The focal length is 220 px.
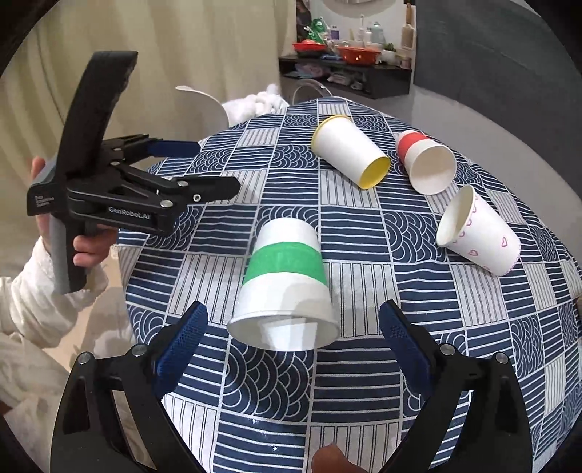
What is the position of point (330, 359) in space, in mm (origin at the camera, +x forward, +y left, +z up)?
(160, -33, -94)

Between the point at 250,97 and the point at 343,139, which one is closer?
the point at 343,139

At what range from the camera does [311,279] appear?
0.139m

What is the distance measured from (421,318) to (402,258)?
0.066 m

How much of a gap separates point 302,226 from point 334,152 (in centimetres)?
13.9

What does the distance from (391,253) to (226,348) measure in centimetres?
18.3

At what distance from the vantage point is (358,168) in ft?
0.801

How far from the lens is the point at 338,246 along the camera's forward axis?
22.5cm

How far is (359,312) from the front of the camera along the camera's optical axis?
0.182 metres

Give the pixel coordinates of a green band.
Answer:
[285, 259]

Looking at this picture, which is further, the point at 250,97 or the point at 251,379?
the point at 250,97

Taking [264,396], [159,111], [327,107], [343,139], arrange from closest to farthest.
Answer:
[264,396]
[343,139]
[327,107]
[159,111]

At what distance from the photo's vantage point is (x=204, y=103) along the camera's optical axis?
0.657 m

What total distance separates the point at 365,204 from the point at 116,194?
0.251 m

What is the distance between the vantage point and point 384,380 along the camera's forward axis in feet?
0.471

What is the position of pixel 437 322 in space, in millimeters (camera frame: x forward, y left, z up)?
(164, -136, -75)

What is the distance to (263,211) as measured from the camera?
10.42 inches

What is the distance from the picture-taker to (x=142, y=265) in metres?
0.230
